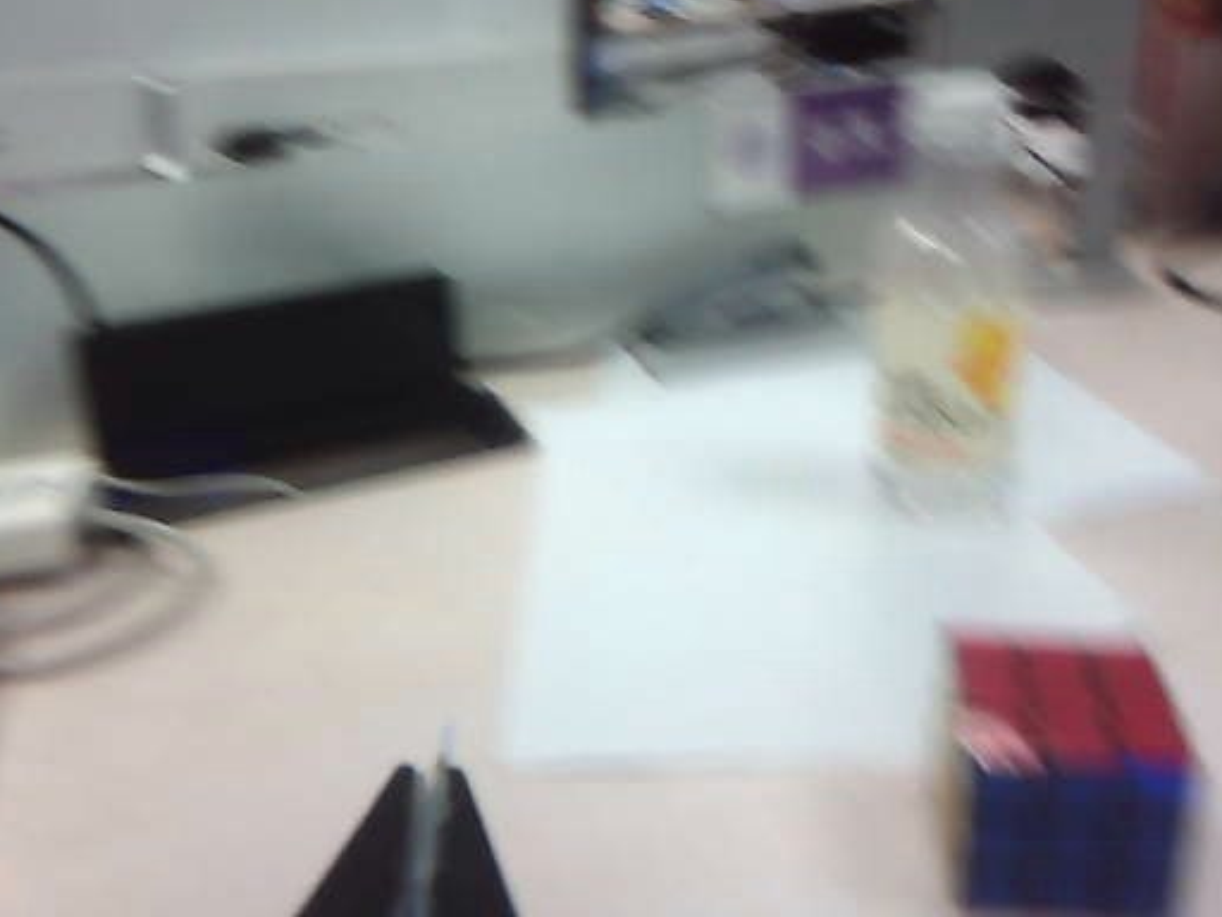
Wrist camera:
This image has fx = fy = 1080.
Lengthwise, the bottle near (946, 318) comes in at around 19.1 centimetres.
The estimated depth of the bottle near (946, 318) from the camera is 46.8 centimetres.
